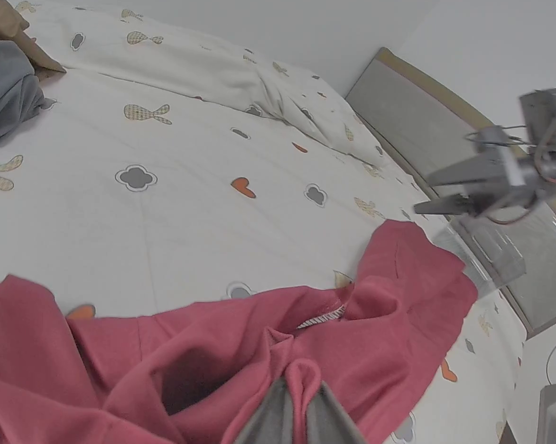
In this photo, of pixel (162,246) and pixel (183,79), the one closer to the camera is pixel (162,246).
Pixel (206,285) appears at a camera distance of 21.7 cm.
In this image, the depth of pixel (242,89) is roughly 54.9 cm.
Between pixel (291,212) and pixel (354,86), the more distant from the lens is pixel (354,86).
The z-distance from the camera to pixel (185,258) is 22.8 cm.
